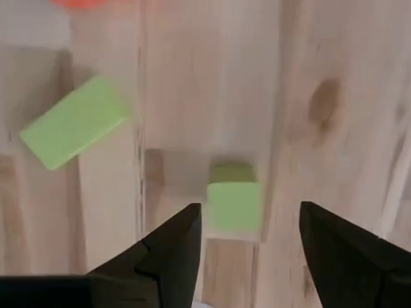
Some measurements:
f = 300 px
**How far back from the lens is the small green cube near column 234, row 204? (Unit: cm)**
Looks like 17 centimetres.

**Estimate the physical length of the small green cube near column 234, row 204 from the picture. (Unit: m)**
0.04 metres, roughly.

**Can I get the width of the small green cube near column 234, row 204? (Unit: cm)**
Probably around 3 centimetres.

